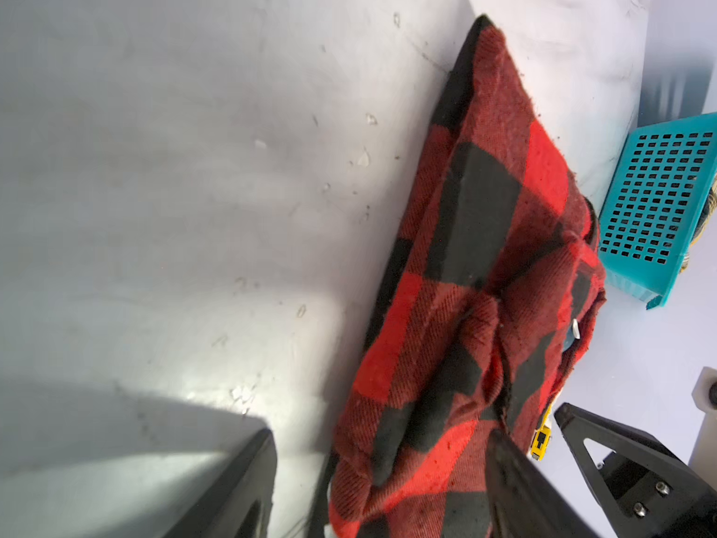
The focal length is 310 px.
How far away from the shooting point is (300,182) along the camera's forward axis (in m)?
0.081

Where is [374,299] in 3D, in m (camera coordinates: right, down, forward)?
(0.006, 0.010, 0.116)

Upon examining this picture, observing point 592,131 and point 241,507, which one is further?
point 592,131

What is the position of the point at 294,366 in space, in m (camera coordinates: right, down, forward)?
(-0.019, 0.028, 0.098)

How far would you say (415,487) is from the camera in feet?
0.394

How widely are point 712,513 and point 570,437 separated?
0.085m

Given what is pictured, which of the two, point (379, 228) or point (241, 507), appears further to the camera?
point (379, 228)

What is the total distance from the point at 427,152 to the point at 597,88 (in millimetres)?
258

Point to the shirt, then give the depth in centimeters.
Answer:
[476, 283], 10.3 centimeters

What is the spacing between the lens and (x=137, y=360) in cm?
6.8

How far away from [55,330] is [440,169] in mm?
101

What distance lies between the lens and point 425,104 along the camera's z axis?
106 millimetres

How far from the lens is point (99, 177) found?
0.183ft

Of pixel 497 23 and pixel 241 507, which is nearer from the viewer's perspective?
pixel 241 507

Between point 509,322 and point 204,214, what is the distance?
0.093 meters

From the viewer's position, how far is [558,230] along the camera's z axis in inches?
5.17

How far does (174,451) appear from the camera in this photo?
0.079 meters

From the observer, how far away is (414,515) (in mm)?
124
